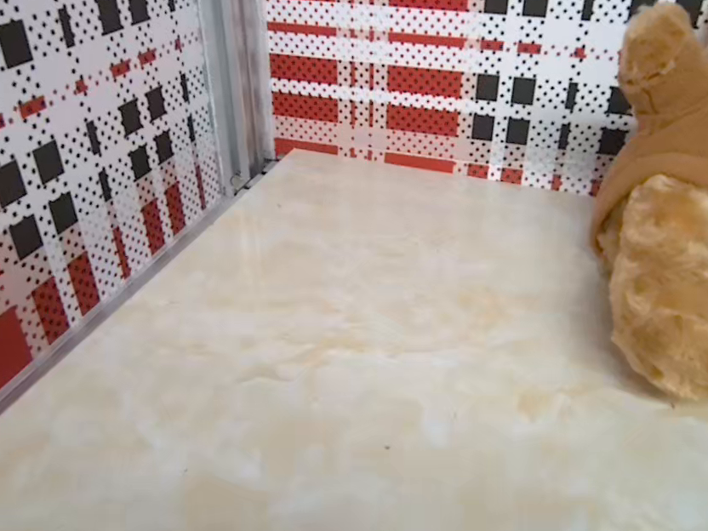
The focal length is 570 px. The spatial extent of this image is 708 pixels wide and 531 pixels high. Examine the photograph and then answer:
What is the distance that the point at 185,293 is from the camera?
368mm

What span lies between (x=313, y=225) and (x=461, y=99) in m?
0.18

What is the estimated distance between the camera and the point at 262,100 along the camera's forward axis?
21.39 inches

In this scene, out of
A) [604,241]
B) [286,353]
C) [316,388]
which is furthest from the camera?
[604,241]

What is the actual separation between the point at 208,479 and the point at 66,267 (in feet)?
0.66

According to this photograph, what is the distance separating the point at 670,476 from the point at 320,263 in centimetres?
23.1

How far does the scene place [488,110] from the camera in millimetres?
501

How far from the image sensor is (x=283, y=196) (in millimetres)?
460

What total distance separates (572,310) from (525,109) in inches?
8.47

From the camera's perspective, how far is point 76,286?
39.8 centimetres

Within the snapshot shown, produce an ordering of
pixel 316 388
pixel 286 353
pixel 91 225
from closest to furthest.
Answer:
pixel 316 388, pixel 286 353, pixel 91 225

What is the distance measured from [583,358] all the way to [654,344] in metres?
0.06

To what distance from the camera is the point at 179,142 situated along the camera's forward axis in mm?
483

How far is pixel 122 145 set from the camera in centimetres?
41.9

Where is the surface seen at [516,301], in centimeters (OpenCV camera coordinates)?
(10.1, 2.0, 35.0)

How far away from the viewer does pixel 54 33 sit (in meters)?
0.35

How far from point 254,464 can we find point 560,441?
142 millimetres

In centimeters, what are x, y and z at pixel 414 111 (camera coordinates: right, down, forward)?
(5.7, -13.3, 51.8)

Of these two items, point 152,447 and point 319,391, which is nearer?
point 152,447

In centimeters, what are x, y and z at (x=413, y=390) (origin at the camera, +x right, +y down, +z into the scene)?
(3.2, 5.9, 29.5)

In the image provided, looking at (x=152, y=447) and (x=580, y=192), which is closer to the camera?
(x=152, y=447)

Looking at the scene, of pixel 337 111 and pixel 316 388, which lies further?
pixel 337 111

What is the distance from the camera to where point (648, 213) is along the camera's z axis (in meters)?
0.29
